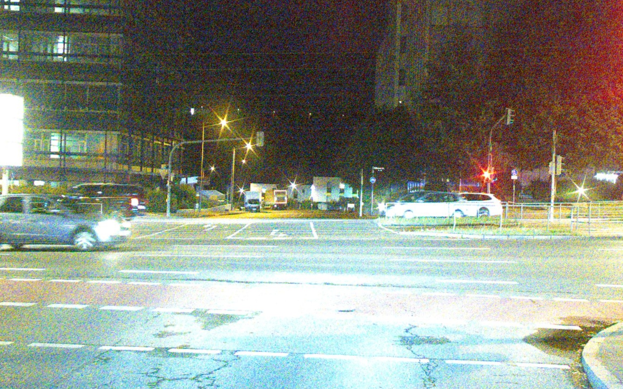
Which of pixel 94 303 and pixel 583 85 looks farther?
pixel 583 85

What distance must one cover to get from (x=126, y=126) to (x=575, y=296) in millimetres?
54592

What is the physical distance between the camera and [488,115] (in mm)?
51306

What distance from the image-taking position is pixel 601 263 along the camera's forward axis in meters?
16.2

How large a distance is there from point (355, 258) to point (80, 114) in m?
48.4

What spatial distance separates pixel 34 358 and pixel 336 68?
83.5 feet

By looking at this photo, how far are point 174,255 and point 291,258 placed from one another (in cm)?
290

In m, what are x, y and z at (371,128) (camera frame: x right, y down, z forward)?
(4.94, -5.23, 58.98)

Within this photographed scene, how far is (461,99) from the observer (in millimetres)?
52146

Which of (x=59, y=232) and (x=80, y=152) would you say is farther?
(x=80, y=152)

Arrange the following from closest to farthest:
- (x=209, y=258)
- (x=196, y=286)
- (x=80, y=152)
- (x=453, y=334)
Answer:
(x=453, y=334) < (x=196, y=286) < (x=209, y=258) < (x=80, y=152)

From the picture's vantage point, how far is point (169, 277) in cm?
1314

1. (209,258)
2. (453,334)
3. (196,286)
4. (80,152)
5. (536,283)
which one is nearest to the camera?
(453,334)

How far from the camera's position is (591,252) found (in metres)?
18.8

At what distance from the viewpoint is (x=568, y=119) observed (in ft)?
166

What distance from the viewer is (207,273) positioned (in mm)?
13816

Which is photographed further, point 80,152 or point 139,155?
point 139,155

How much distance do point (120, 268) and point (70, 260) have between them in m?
2.32

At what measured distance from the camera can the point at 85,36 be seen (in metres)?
60.0

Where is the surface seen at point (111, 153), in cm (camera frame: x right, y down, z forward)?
(-1643, -324, 6002)

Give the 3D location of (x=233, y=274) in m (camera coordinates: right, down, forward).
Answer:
(-1.46, 1.44, 13.57)

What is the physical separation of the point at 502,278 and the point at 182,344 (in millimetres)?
8112

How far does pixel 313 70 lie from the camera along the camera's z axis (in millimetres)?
31291
